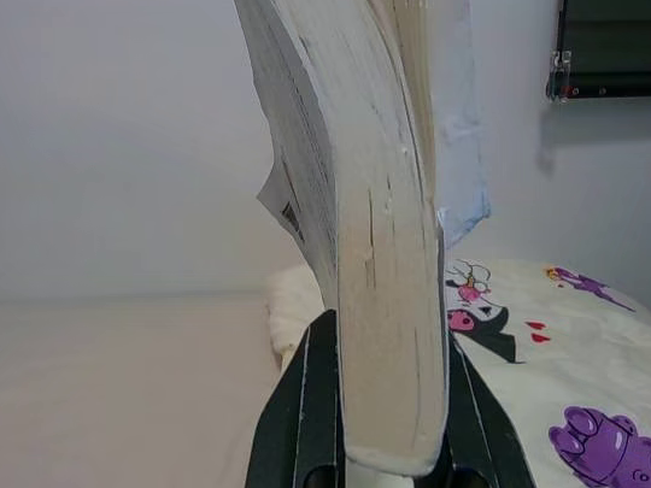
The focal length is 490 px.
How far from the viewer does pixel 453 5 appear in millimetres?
97

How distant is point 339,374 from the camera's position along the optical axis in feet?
0.26

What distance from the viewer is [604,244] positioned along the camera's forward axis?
907 mm

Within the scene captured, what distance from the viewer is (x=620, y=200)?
888 mm

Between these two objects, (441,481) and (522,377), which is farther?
(522,377)

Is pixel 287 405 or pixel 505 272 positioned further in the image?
pixel 505 272

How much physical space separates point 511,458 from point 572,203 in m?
0.93

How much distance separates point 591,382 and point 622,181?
53.3 centimetres

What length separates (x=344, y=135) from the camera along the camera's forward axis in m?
0.09

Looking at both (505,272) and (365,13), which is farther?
(505,272)

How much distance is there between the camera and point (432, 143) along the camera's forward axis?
0.284ft

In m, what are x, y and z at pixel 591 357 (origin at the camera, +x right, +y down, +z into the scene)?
(0.310, 0.133, 0.561)

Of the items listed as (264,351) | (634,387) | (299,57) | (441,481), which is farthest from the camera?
(264,351)

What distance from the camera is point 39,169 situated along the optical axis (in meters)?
0.84

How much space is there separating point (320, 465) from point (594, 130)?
0.96m

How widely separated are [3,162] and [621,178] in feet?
3.58

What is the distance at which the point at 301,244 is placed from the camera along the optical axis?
0.14m

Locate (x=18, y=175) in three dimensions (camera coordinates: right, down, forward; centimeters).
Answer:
(-52.0, -11.7, 83.9)

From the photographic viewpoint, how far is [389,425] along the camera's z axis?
7.1 centimetres

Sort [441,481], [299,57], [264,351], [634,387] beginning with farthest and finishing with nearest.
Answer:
[264,351], [634,387], [299,57], [441,481]

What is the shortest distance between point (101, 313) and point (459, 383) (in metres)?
0.94

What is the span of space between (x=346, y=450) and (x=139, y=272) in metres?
0.87

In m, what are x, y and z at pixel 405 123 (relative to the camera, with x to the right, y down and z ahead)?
(0.014, -0.022, 0.087)
